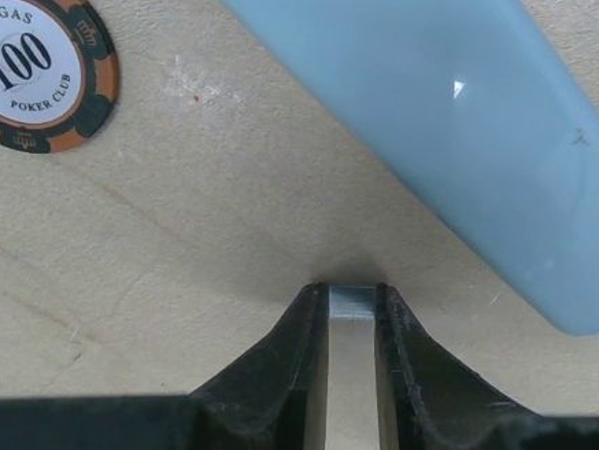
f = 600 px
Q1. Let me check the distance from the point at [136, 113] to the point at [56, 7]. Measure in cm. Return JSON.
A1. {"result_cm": 2.5}

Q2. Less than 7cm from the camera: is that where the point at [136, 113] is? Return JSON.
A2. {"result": false}

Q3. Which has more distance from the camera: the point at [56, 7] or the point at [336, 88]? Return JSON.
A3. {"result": "point at [56, 7]"}

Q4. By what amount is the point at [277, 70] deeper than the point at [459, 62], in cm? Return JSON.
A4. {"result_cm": 5.0}

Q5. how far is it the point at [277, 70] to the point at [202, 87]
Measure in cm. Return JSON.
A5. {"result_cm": 1.6}

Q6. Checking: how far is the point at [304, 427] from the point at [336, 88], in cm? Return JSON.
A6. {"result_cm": 4.3}

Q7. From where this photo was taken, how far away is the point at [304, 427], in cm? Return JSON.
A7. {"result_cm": 7.6}

